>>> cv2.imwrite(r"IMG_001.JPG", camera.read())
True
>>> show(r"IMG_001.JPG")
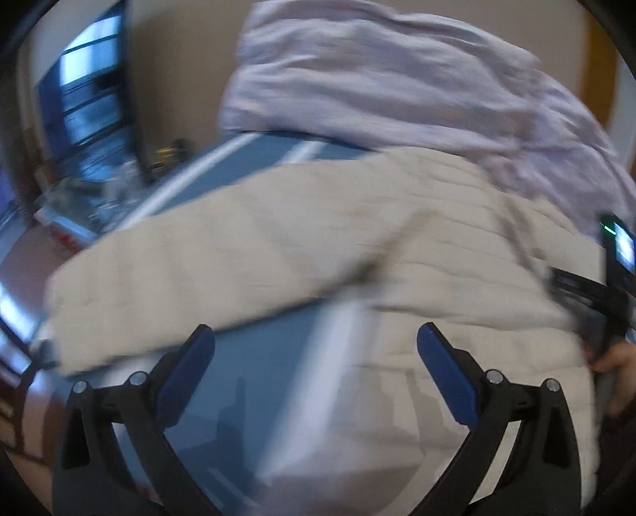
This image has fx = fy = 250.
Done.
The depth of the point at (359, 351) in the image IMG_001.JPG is 15.7 centimeters.
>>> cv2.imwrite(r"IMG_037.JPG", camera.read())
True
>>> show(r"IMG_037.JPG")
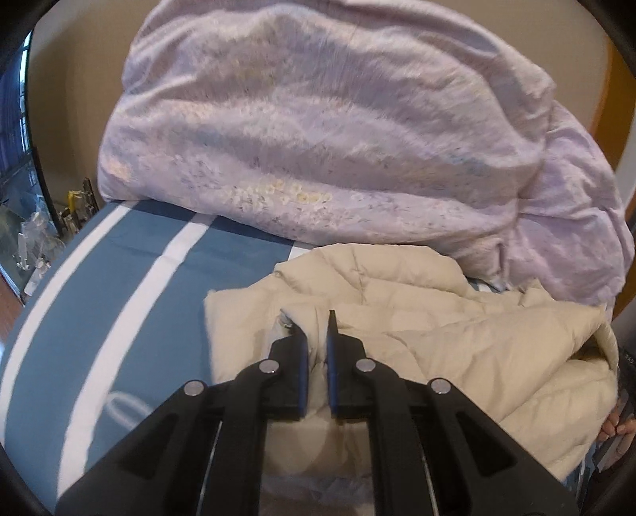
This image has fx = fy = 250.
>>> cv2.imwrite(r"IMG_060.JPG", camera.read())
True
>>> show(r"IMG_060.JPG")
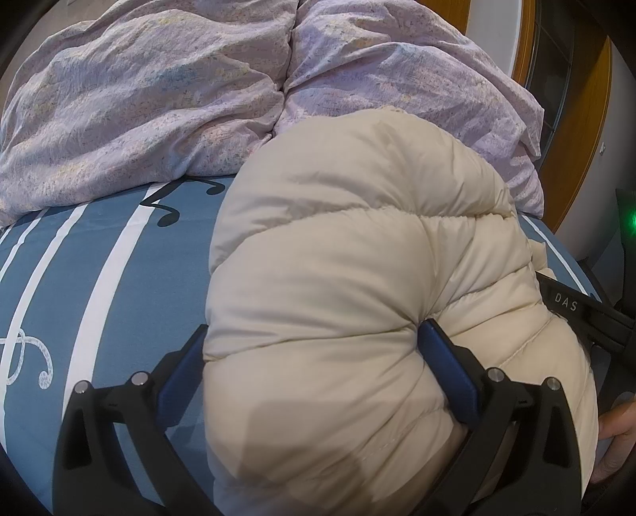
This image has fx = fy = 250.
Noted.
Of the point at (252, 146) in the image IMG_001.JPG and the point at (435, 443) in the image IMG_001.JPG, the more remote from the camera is the point at (252, 146) in the image IMG_001.JPG.
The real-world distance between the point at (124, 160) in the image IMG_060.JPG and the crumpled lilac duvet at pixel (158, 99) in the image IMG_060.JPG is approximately 8.7 centimeters.
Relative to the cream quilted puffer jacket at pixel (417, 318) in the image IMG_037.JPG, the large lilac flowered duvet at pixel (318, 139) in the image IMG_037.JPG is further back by 4.8 centimeters.
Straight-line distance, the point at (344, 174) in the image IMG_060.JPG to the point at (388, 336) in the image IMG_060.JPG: 6.5 centimeters.
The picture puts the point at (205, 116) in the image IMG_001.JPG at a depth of 60.8 centimeters.
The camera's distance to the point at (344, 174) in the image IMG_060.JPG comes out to 9.3 centimeters.
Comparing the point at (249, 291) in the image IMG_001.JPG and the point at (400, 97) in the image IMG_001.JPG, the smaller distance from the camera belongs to the point at (249, 291) in the image IMG_001.JPG.
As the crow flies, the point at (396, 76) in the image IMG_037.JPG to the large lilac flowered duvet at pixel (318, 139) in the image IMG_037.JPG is 10.5 centimeters.
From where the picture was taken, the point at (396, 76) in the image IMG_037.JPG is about 17.8 centimeters away.
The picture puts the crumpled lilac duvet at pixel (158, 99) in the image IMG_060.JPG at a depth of 20.4 centimeters.
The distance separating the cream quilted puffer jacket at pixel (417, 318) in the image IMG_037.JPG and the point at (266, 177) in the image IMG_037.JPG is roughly 19.8 centimeters.
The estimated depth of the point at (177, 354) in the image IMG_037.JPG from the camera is 15.9 centimeters.
